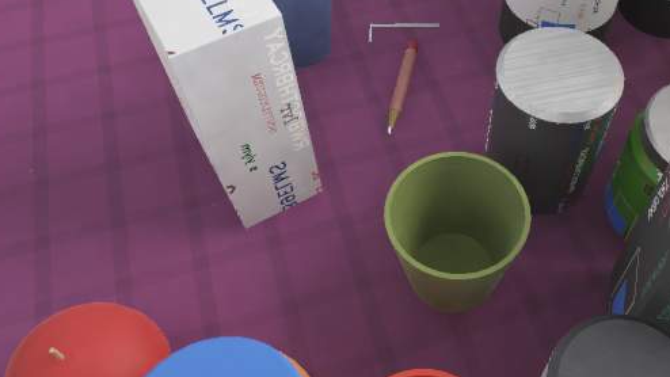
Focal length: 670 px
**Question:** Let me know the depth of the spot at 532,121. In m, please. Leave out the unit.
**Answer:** 0.361

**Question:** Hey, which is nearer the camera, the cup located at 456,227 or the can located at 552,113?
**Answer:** can

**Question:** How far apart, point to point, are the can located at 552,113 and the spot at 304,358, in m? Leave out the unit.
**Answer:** 0.204

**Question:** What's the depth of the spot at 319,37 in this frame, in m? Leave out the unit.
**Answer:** 0.512

